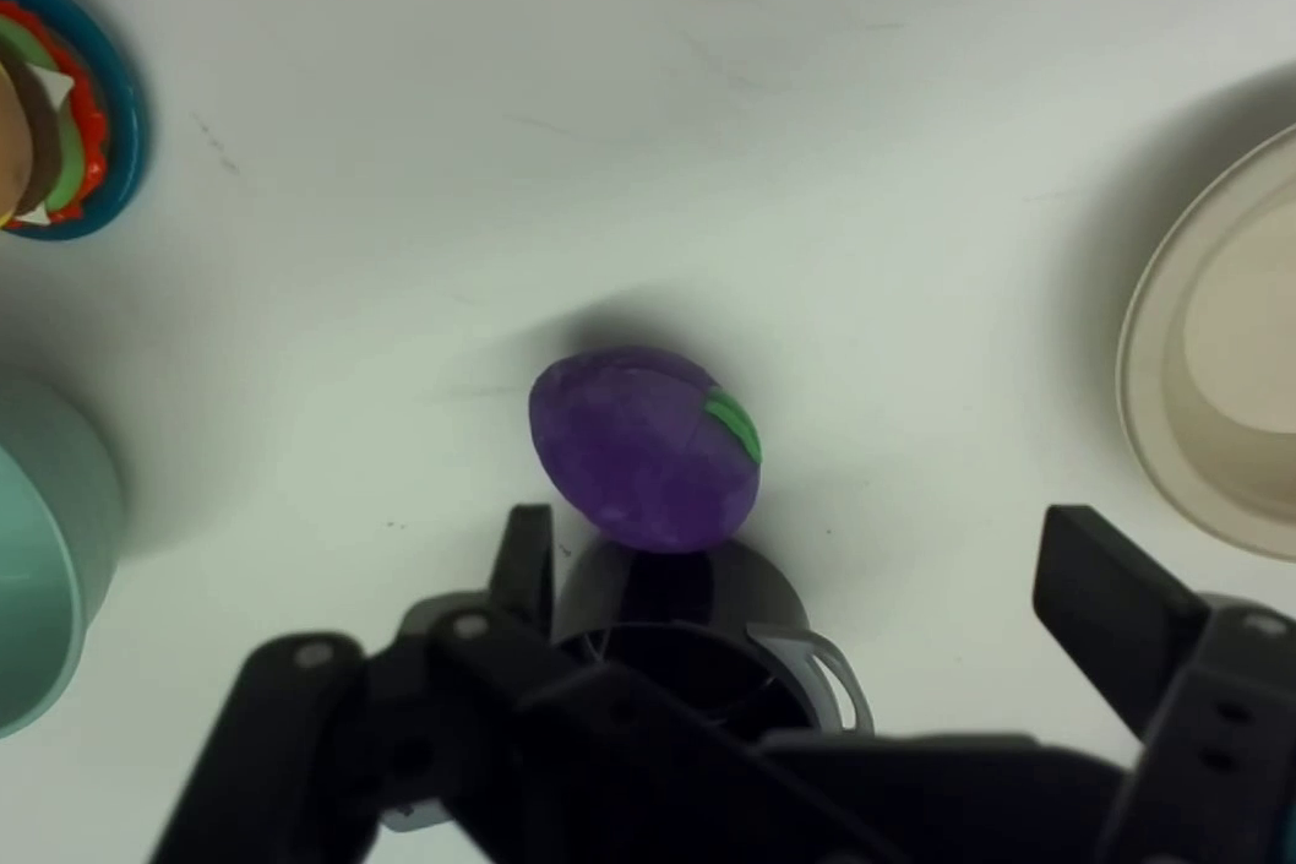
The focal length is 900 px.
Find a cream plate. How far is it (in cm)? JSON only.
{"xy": [1284, 319], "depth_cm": 31.9}
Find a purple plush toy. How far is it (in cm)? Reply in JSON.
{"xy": [641, 452], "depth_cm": 30.7}
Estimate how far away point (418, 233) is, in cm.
34.5
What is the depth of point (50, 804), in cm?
47.6
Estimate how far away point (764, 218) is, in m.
0.329
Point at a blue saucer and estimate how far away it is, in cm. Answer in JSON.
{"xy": [121, 118], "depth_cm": 32.8}
